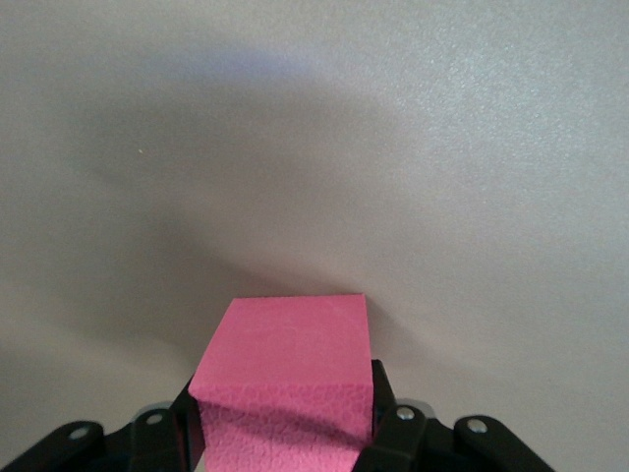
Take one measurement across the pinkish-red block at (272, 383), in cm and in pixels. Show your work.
True size ≈ 5.7 cm
Edge pixels: (191, 383), (371, 383)
Apparent size = 371 − 191 = 180 px
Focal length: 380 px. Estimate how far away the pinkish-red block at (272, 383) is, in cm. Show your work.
Depth = focal length × true size ÷ apparent size = 380 × 5.7 ÷ 180 = 12.0 cm
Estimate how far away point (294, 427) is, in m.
0.12
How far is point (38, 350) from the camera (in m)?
0.20
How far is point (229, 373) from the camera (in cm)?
12.4
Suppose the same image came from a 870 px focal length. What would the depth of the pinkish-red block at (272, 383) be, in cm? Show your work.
Depth = focal length × true size ÷ apparent size = 870 × 5.7 ÷ 180 = 27.6 cm
